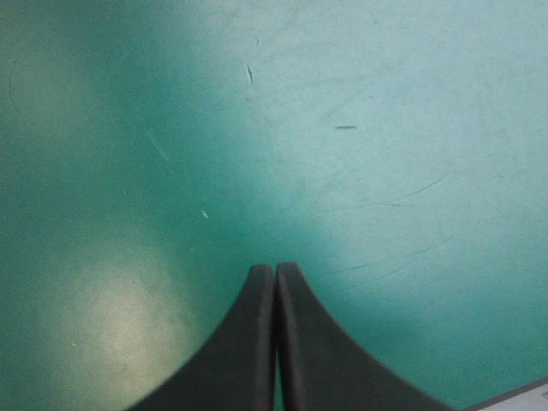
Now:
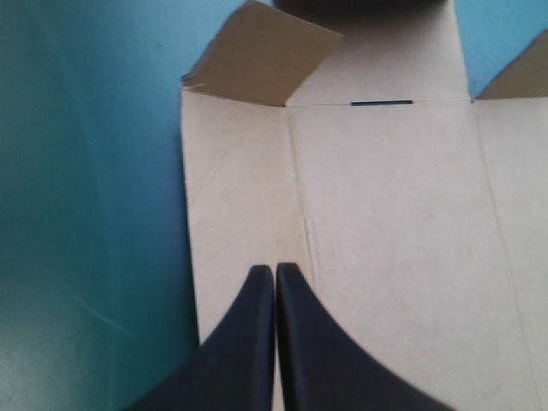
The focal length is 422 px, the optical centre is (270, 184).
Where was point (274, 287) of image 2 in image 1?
on the gripper
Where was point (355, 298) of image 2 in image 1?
out of view
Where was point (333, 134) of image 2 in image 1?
out of view
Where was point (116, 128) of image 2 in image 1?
out of view
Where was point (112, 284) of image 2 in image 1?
out of view
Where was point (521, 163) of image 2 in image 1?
out of view
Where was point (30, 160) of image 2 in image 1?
out of view
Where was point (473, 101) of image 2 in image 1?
out of view
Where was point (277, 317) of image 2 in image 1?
on the gripper
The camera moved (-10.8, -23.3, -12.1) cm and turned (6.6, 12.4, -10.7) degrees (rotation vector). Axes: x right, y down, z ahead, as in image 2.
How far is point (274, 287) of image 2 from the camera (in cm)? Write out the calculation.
In image 1: it moves with the camera, so can't triangulate
Depth by eye ~ 10.2 cm
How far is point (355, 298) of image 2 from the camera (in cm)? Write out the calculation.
In image 1: out of view, so can't triangulate
Depth by eye ~ 34.2 cm
